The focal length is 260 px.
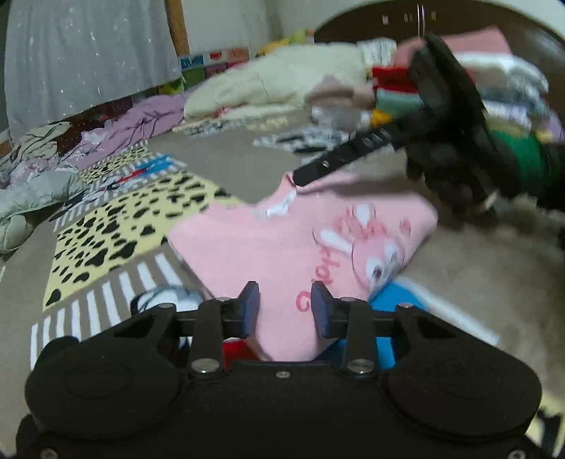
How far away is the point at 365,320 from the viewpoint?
0.276ft

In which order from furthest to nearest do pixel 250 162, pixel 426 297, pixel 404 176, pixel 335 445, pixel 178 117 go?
pixel 178 117, pixel 250 162, pixel 404 176, pixel 426 297, pixel 335 445

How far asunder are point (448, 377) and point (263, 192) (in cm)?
34.3

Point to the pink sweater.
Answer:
[282, 240]

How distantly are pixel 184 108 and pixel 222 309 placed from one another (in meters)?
1.205

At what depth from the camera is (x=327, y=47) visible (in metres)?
0.998

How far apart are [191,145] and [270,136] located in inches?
10.08

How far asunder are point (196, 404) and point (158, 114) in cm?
137.0

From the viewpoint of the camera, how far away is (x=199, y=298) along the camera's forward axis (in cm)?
21.2

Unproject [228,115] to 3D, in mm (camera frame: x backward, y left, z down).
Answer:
(-985, 224, -452)

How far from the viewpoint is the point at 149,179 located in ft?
1.718

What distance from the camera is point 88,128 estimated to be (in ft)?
3.599

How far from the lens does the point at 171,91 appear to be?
4.675ft

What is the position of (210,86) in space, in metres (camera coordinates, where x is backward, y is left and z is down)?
(-1.035, 0.332, -0.636)

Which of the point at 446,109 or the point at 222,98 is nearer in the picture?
the point at 446,109

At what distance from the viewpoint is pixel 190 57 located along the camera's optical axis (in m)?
1.397

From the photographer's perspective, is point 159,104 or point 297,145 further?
point 159,104

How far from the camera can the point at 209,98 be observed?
1.016 m
